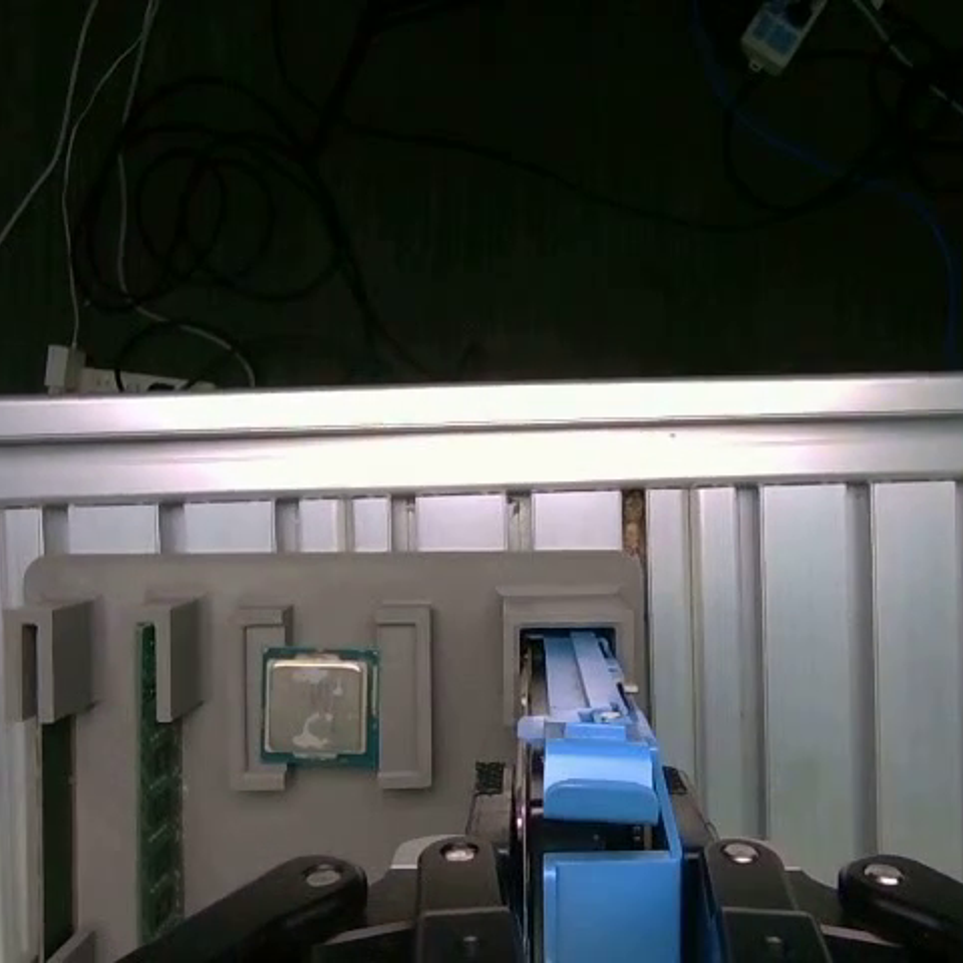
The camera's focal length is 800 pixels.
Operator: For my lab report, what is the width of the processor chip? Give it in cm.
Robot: 3.6 centimetres
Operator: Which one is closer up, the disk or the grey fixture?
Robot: The disk
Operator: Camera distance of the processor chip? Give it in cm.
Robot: 25.4 centimetres
